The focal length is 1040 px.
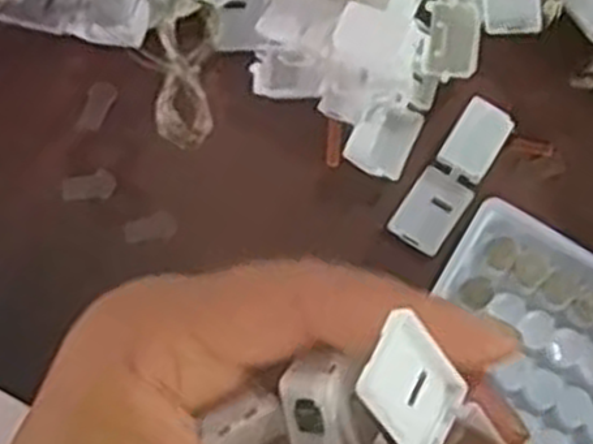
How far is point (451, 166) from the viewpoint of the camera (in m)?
0.352

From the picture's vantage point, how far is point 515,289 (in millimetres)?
347

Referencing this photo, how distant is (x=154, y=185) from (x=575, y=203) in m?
0.147

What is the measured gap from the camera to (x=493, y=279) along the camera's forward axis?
0.348 metres

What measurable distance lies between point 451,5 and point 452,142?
0.047 metres

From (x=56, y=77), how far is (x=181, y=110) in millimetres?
62

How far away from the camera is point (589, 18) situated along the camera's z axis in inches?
13.74

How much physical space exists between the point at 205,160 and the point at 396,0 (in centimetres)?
8.7

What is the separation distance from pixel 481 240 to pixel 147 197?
117mm

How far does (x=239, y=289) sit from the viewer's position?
0.724ft

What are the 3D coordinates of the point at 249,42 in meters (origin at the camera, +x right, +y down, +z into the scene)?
(-0.016, -0.064, 0.371)

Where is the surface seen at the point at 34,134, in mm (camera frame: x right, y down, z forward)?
(-89, -31, 374)

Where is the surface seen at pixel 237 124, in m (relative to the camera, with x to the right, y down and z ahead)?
(-0.020, -0.034, 0.368)

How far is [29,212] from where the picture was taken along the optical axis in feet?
1.221

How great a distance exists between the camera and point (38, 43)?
37.9cm

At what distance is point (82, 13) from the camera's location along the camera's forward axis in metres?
0.373

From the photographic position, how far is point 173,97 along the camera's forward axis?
336mm
